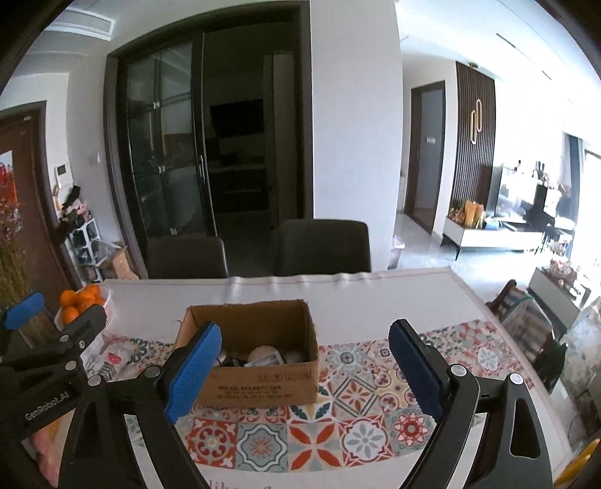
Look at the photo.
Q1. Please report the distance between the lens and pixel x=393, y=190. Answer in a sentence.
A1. Pixel x=393, y=190 lies at roughly 4.9 feet from the camera.

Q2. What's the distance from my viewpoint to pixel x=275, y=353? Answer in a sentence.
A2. Pixel x=275, y=353 sits 1.4 feet from the camera.

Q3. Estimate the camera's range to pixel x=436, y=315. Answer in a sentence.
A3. From the viewpoint of this photo, pixel x=436, y=315 is 1.9 feet away.

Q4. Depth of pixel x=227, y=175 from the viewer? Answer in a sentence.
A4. From the lens, pixel x=227, y=175 is about 10.5 feet away.

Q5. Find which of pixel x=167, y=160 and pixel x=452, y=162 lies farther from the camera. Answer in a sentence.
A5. Of the two, pixel x=167, y=160 and pixel x=452, y=162, the farther is pixel x=452, y=162.

